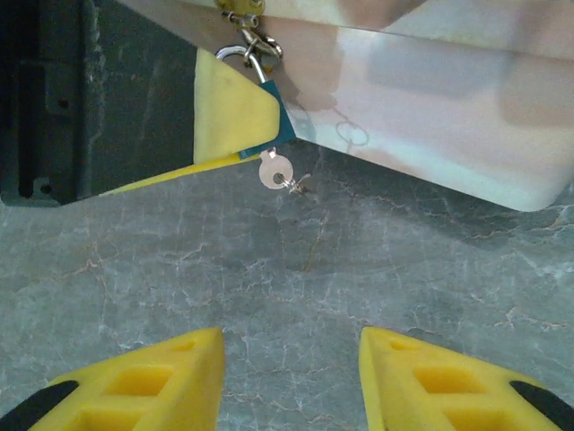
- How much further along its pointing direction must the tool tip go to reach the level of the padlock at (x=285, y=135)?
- 7.0 centimeters.
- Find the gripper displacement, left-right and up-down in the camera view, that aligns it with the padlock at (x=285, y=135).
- That's 0.2 centimeters left and 3.9 centimeters up.
